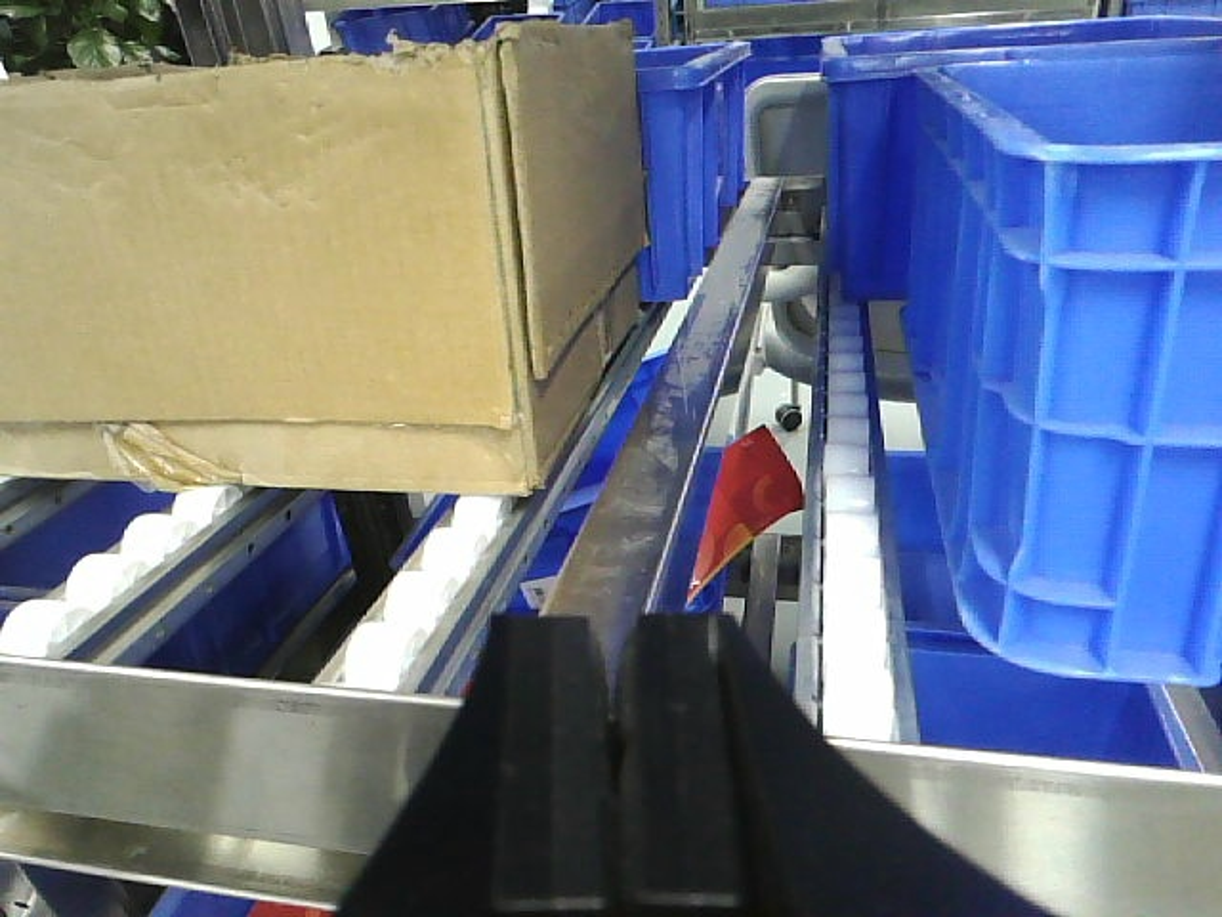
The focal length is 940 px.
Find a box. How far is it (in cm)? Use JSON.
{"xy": [268, 268], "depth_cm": 39.6}
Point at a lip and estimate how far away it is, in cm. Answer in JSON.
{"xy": [191, 736], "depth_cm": 30.2}
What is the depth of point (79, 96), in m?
0.379
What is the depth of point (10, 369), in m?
0.442
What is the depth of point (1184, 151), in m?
0.232
